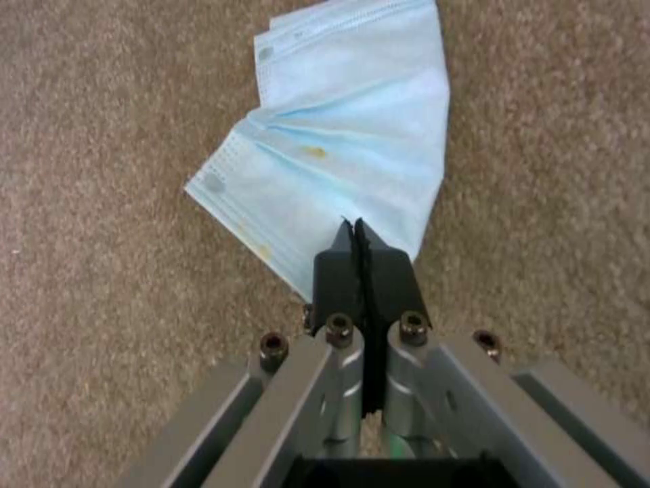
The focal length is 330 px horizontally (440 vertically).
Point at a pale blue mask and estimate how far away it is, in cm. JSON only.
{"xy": [341, 141], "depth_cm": 14.8}
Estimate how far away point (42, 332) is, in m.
0.190
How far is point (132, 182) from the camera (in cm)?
18.7
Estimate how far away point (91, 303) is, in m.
0.183
